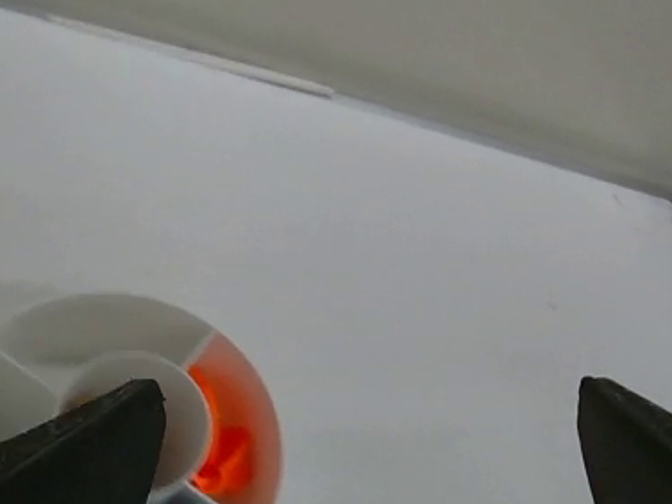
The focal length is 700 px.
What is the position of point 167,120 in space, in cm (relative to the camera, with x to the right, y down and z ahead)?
(-12.4, -9.6, 53.9)

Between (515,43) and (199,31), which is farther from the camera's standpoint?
(515,43)

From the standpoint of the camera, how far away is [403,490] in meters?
0.46

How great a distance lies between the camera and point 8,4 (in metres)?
0.54

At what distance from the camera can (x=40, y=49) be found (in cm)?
52.0

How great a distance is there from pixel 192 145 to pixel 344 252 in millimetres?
138

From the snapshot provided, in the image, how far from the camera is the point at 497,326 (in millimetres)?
585

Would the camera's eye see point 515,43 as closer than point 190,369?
No

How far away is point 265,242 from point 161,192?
0.08 m

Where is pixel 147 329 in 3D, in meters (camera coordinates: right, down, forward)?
(-0.095, 0.040, 0.359)

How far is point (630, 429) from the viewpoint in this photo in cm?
11.1

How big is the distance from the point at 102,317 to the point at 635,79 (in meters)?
0.58

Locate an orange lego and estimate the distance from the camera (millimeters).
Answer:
(227, 454), 347 millimeters

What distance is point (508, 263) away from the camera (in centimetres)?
63.5

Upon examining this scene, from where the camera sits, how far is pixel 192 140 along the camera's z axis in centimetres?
54.0

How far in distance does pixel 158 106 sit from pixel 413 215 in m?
0.22

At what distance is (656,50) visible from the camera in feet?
2.20
